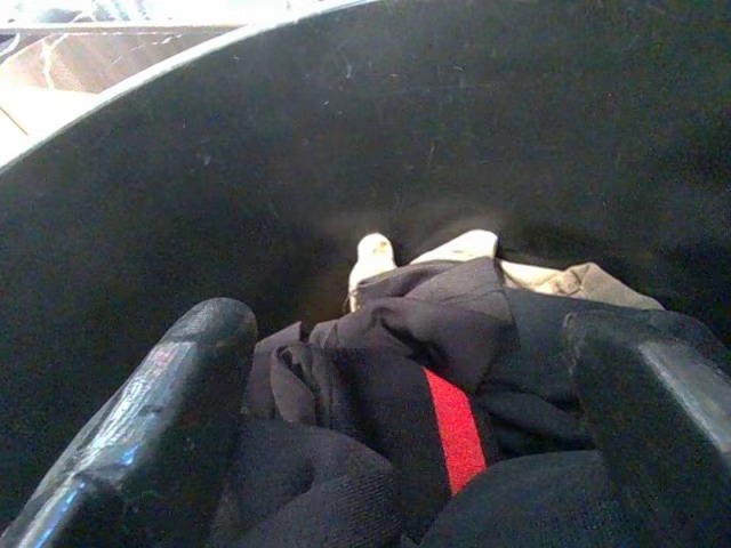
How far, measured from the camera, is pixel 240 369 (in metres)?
0.087

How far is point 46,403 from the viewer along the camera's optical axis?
0.581ft

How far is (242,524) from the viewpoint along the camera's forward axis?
0.089 metres

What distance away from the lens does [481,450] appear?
0.165 m

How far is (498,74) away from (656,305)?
0.129 m

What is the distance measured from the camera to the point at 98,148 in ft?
0.580

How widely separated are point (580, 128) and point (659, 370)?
144mm

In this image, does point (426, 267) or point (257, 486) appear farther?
point (426, 267)

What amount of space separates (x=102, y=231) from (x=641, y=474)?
196 mm

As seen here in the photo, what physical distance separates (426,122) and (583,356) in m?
0.149

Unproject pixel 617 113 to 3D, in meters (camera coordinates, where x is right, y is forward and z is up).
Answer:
(0.094, 0.175, 0.060)

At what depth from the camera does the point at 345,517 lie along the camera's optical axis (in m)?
0.087

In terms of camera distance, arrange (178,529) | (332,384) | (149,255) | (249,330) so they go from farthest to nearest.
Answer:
(149,255)
(332,384)
(249,330)
(178,529)

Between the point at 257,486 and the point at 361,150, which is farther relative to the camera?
the point at 361,150

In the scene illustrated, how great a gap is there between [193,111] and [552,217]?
16.9 cm

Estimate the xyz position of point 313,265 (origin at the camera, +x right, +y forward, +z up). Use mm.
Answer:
(-32, 265, 4)

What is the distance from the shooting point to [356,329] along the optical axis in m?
0.212

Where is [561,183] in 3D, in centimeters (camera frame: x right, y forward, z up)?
(8.7, 21.1, 4.0)

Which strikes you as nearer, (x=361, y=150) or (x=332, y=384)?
(x=332, y=384)

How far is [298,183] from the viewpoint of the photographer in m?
0.233

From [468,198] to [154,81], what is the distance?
0.494 feet

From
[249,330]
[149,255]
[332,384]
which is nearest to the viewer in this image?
[249,330]

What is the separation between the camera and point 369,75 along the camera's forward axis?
7.93 inches
